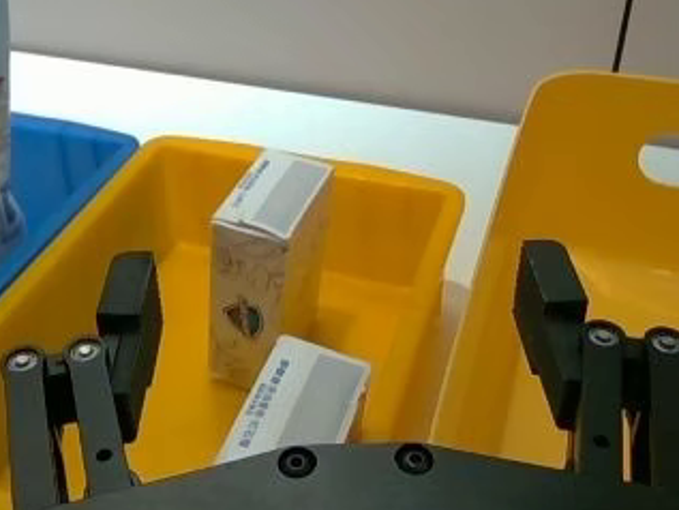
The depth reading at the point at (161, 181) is 45.7 centimetres.
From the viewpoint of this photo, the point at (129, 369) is 15.8 centimetres away.
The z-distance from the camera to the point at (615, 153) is 42.4 centimetres.
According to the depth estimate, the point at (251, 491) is 12.1 centimetres from the camera.
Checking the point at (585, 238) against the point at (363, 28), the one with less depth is the point at (585, 238).
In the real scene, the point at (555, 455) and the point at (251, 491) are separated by 28.7 centimetres, point to point.
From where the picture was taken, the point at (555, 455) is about 38.2 centimetres away.
